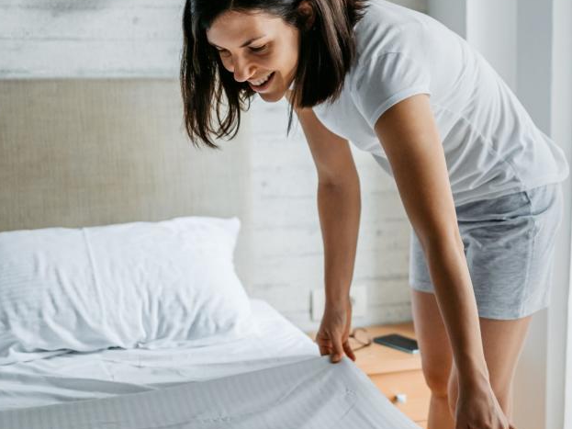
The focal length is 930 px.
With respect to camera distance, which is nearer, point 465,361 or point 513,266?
point 465,361

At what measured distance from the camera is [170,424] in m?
1.66

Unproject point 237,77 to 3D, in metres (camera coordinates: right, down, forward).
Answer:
(-0.08, -0.22, 1.48)

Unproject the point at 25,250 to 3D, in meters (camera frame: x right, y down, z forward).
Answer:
(-0.64, 0.09, 2.39)

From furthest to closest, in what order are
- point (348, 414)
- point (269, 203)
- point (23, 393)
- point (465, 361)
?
point (269, 203) > point (23, 393) > point (348, 414) > point (465, 361)

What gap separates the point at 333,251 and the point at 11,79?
3.98ft

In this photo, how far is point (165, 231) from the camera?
8.34ft

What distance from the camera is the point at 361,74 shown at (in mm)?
1395

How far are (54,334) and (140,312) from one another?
20 centimetres

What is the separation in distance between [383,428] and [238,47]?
67 centimetres

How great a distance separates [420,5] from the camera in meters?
2.93

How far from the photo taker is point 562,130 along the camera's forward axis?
94.0 inches

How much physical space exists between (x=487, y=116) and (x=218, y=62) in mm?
480

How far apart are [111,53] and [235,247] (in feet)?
2.17

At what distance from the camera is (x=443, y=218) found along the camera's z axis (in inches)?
51.0

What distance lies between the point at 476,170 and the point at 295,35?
16.8 inches

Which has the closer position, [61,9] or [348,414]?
[348,414]

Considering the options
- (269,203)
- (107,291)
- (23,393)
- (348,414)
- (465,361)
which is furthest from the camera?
(269,203)

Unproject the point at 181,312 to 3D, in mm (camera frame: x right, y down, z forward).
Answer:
(-254, 241, 2341)

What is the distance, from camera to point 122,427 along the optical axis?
5.45 feet

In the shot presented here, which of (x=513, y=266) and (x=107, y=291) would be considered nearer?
(x=513, y=266)

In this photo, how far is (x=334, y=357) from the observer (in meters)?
1.85

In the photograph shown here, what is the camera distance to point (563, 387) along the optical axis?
8.15 feet
